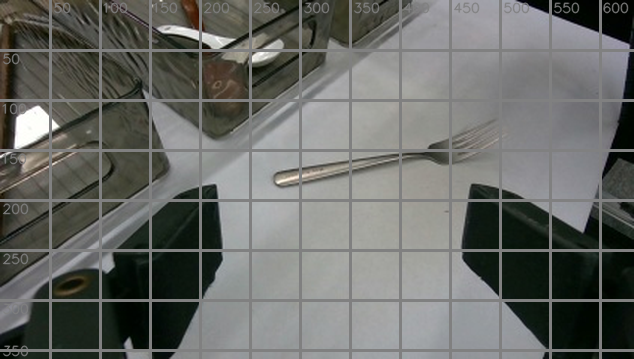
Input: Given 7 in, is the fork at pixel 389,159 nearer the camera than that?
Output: No.
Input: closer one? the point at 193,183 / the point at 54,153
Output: The point at 54,153.
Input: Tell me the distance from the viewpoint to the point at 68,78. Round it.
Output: 11 in.
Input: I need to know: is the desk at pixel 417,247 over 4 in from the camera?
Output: Yes.
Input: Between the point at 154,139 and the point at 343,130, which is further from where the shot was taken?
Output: The point at 343,130.
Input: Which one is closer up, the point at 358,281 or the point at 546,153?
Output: The point at 358,281.
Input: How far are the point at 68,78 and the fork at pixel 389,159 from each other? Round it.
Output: 11 in.
